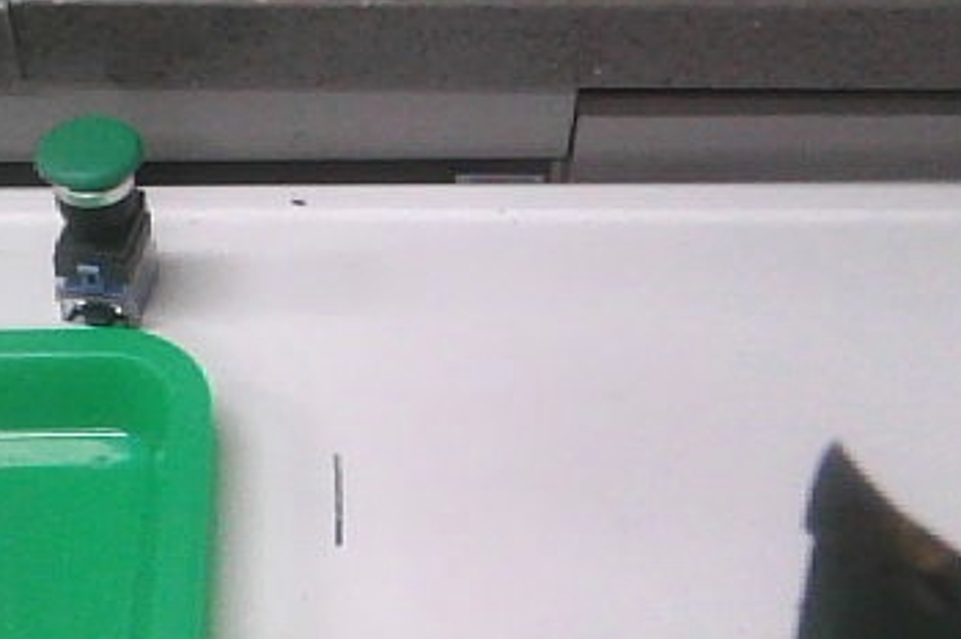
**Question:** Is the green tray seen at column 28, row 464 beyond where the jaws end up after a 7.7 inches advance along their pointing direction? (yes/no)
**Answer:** Yes.

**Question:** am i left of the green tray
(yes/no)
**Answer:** No.

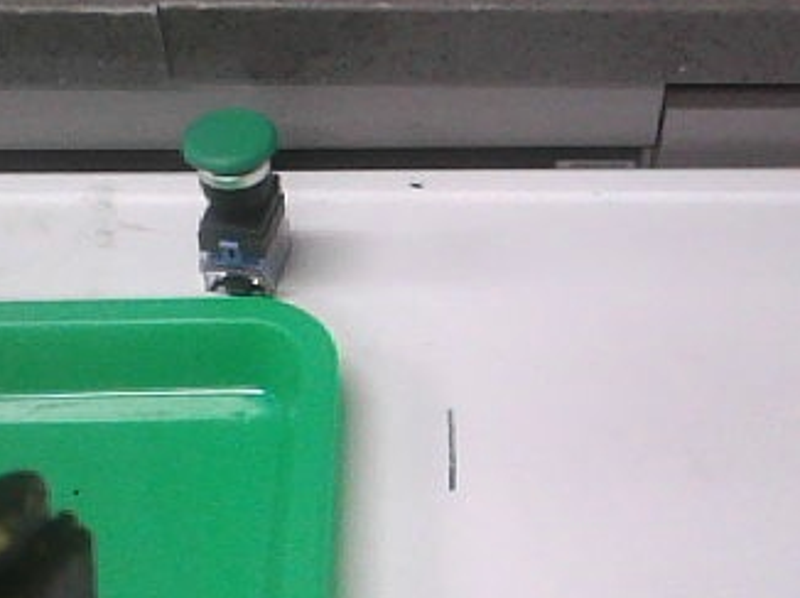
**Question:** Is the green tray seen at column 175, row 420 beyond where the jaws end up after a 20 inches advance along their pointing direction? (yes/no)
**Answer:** No.

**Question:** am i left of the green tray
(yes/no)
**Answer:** No.

